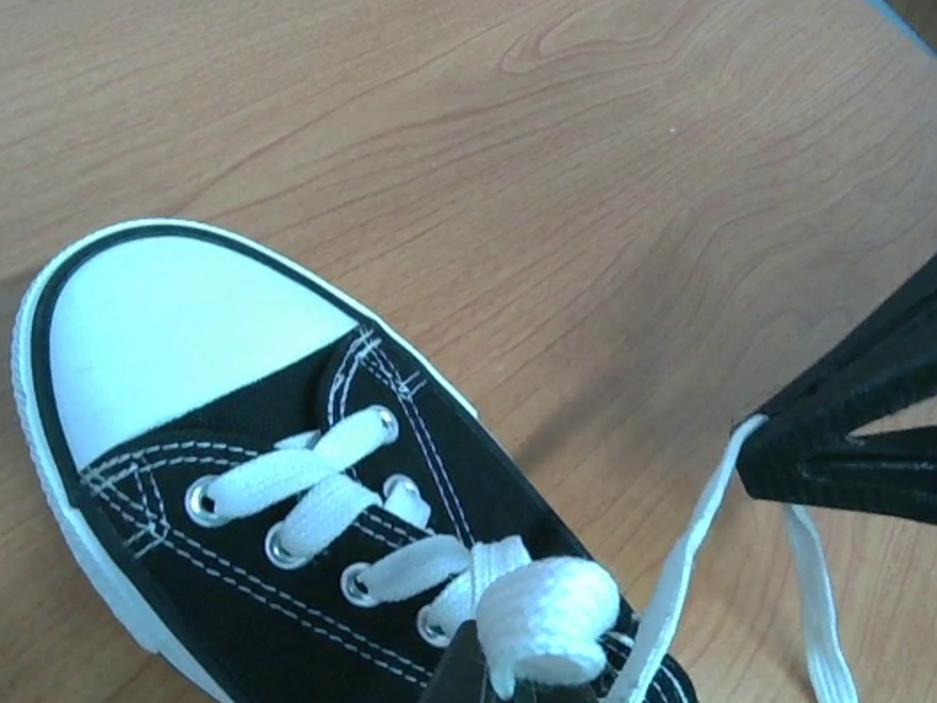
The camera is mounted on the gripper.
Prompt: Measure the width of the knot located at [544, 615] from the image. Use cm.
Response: 1.8 centimetres

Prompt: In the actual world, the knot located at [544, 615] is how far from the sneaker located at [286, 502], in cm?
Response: 7.1 centimetres

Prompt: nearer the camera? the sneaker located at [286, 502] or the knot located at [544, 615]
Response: the knot

